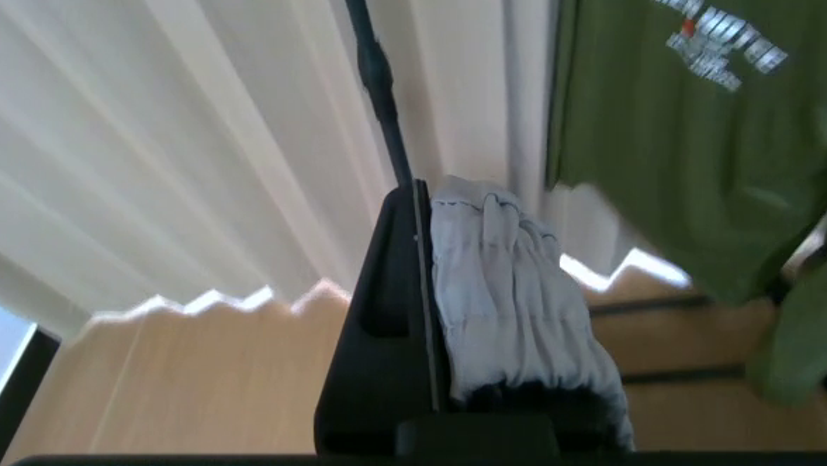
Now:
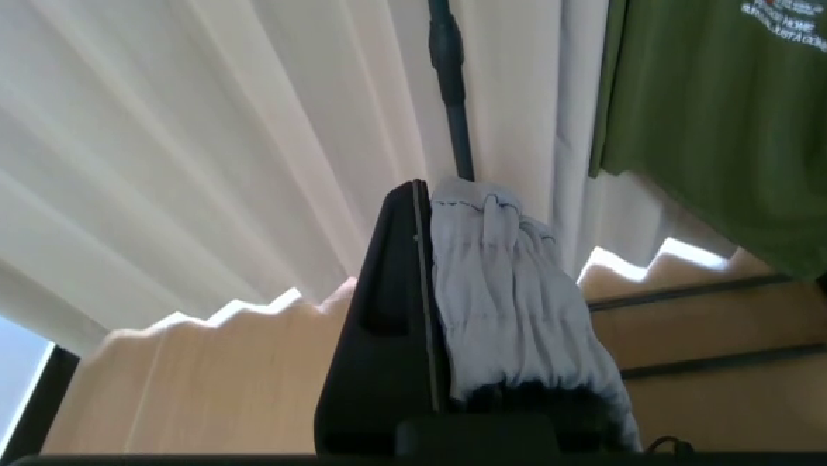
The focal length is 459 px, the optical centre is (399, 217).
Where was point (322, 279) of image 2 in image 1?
[294, 279]
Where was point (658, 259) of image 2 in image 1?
[623, 271]
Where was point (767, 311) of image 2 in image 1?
[721, 328]
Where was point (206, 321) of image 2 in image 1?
[183, 308]
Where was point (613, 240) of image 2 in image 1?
[578, 249]
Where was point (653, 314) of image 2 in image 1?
[611, 326]
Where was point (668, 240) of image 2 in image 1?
[633, 251]
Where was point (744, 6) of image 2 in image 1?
[668, 41]
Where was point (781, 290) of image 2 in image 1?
[736, 308]
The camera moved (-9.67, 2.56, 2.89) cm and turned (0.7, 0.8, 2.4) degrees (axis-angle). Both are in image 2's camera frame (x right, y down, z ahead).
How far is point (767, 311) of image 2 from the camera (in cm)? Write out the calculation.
Match in image 1: (721, 328)
Lens distortion: small
Without the rotation = (721, 328) rotated by (-0.7, -0.8, -2.4) degrees = (717, 319)
Parallax in x = 717 - 767 = -50 px
Pixels from centre = 717 - 399 = 318 px
Depth = (focal length * move right - pixels from centre * move ahead) / parallax = (459 * (-9.67) - 318 * 2.89) / (-50) = (-4438.53 - 919.02) / (-50) = -5357.55 / (-50) = 107.2 cm
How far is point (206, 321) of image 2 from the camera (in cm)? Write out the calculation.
Match in image 1: (183, 308)
Lens distortion: small
Without the rotation = (183, 308) rotated by (-0.7, -0.8, -2.4) degrees = (179, 324)
Parallax in x = 179 - 206 = -27 px
Pixels from centre = 179 - 399 = -220 px
Depth = (focal length * move right - pixels from centre * move ahead) / parallax = (459 * (-9.67) - (-220) * 2.89) / (-27) = (-4438.53 - (-635.8)) / (-27) = -3802.73 / (-27) = 140.8 cm
